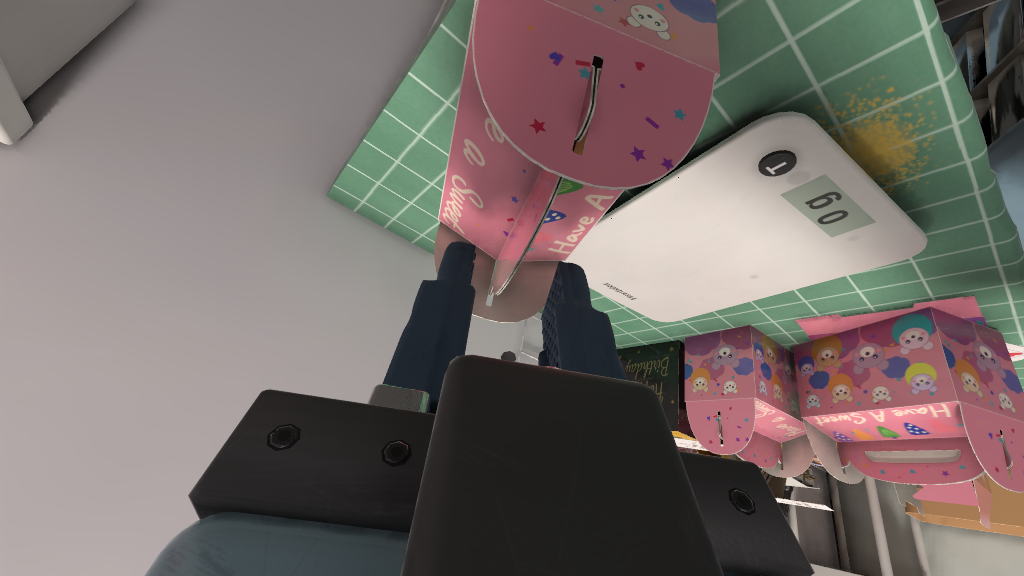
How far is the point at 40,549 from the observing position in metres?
0.22

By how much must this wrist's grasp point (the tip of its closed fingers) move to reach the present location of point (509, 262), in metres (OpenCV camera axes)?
(-0.001, -0.009, 0.011)

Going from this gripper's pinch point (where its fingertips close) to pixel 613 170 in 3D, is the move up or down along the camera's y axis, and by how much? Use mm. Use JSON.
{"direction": "up", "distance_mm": 29}

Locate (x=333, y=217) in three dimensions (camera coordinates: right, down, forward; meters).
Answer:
(-0.168, -0.067, 0.373)

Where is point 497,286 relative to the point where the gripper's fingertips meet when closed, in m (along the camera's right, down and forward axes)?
(-0.006, 0.002, 0.028)

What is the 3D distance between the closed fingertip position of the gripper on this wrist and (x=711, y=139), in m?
0.17

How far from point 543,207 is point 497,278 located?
0.243 ft

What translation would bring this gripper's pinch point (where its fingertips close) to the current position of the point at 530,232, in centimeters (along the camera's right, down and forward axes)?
(0.7, -1.7, -2.0)

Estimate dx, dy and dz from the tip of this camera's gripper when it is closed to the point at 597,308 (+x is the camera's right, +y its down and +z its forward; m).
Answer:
(0.102, 0.027, 0.311)

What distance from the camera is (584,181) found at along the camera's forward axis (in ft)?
0.34

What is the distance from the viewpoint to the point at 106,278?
26.6 cm

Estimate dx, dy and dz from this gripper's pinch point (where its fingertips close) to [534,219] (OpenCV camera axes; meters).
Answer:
(0.008, -0.022, -0.020)

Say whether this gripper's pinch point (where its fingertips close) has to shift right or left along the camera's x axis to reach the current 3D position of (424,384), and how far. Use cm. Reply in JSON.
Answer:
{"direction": "left", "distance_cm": 1.9}

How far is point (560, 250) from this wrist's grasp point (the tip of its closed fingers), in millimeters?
75

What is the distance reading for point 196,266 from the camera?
29.9 cm

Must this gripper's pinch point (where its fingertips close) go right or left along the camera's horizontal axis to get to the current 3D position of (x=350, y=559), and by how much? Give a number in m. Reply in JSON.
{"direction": "left", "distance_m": 0.020}

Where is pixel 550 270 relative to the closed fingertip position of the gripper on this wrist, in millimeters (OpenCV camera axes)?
(23, -8, 74)

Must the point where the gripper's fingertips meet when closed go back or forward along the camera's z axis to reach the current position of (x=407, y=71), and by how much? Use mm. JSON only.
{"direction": "forward", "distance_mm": 91}
